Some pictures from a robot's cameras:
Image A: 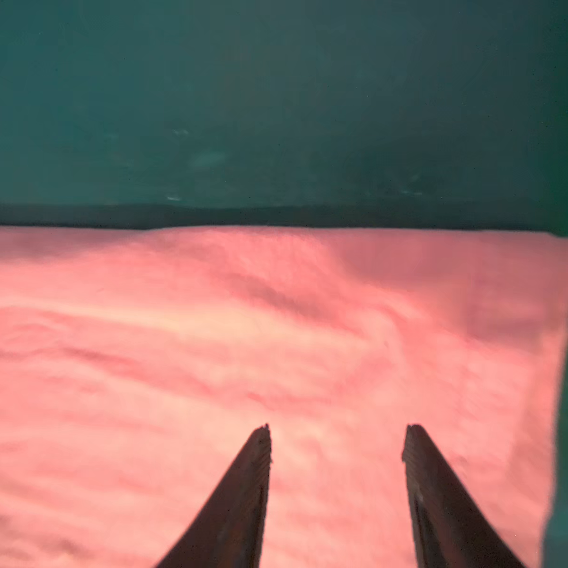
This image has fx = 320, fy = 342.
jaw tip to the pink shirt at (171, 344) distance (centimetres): 8.0
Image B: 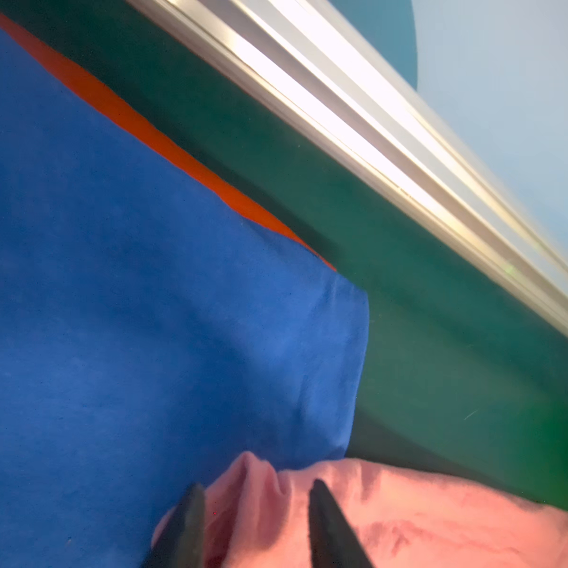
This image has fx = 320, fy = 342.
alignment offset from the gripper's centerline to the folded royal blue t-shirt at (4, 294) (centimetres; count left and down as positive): (8.8, -3.8)
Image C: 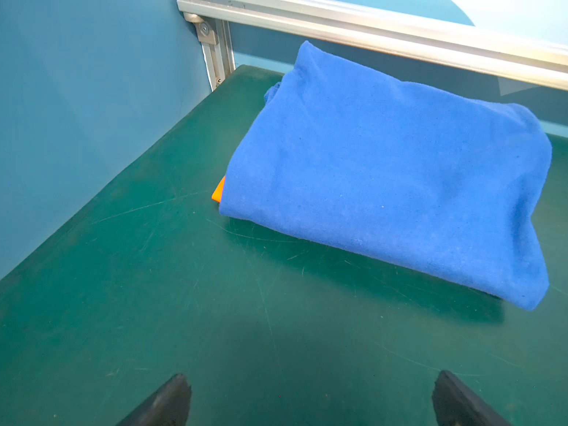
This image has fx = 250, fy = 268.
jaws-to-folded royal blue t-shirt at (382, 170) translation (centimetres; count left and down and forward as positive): (-5.9, -4.1, 13.5)
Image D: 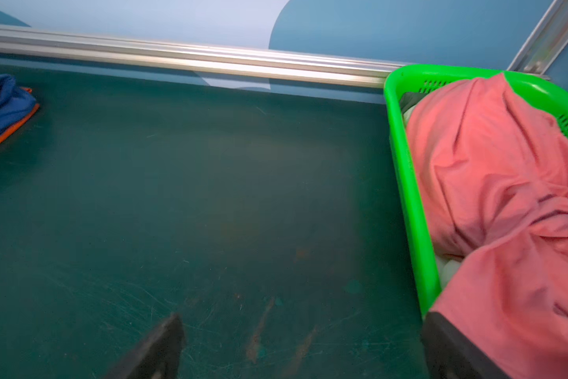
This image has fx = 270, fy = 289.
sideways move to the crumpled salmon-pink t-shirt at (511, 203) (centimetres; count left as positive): -22.5
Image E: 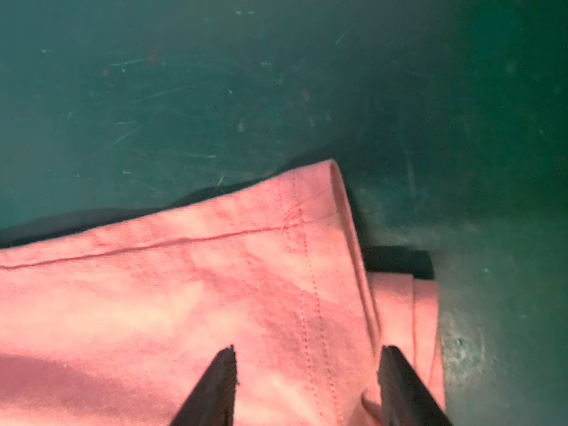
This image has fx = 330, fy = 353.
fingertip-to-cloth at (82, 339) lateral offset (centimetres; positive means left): 9.8
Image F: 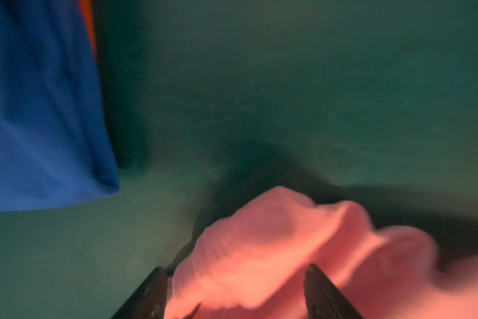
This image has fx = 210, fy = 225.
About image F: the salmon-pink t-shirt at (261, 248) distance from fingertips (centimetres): 2.2
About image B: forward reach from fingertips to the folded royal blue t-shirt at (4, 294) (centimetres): 4.1
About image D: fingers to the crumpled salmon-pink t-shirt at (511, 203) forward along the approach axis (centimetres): 17.0
